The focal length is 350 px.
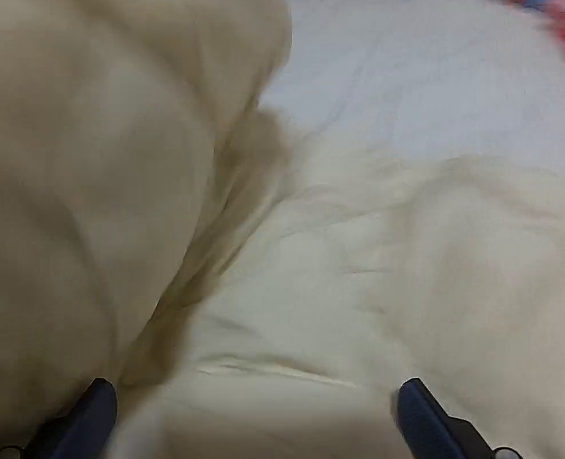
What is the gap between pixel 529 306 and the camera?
0.499 ft

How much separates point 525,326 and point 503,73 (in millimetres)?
374

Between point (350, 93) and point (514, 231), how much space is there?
0.758ft

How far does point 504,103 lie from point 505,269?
24.0cm

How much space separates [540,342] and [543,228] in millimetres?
87

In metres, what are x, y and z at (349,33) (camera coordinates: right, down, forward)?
(0.116, -0.329, 0.516)

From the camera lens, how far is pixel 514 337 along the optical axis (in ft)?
0.47

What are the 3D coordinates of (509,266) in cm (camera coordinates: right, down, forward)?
(13.2, 1.6, 17.4)

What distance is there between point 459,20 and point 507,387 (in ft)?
2.09

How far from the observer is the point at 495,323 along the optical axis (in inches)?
6.01

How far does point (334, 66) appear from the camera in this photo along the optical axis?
0.43 meters

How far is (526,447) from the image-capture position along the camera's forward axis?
0.342 feet

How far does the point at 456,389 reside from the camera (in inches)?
5.44

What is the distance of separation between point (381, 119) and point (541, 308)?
0.22 metres

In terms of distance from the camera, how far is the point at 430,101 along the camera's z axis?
0.33m

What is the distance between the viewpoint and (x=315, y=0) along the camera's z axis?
67.5 centimetres

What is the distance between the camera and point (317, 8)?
0.63 m

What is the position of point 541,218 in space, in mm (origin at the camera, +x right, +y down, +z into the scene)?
(176, -15, 193)
